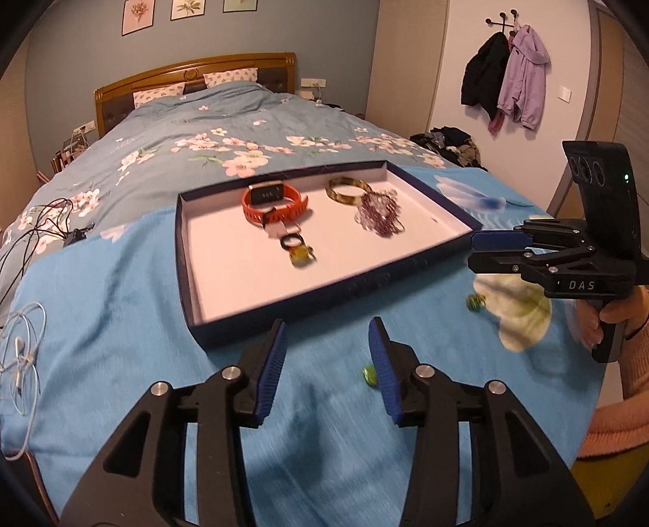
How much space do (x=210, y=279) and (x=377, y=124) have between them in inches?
103.77

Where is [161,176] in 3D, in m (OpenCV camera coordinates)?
(-0.350, -0.178, 0.420)

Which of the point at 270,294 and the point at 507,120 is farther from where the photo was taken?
the point at 507,120

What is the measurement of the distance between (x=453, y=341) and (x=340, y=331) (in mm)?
90

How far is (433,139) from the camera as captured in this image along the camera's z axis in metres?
1.51

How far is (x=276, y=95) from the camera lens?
5.115ft

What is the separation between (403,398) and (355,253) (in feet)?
0.57

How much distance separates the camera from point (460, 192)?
379 millimetres

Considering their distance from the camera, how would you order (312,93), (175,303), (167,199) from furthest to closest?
1. (312,93)
2. (167,199)
3. (175,303)

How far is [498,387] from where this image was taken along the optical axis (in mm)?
61

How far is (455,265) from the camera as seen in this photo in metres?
0.24

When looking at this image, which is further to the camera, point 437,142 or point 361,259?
point 437,142

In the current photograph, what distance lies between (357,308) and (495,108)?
1.70 m

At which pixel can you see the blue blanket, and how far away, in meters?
(122,324), 0.145 meters

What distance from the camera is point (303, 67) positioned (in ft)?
5.90

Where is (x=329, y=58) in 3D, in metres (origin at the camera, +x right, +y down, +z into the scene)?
(0.017, -1.952, 1.814)

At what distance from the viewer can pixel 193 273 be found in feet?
0.64

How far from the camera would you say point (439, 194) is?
29.1cm
